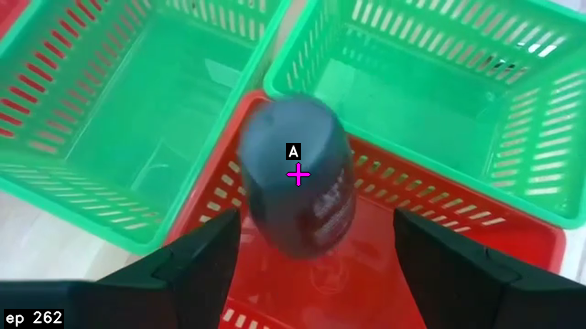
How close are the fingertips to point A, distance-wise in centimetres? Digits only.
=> 4.2
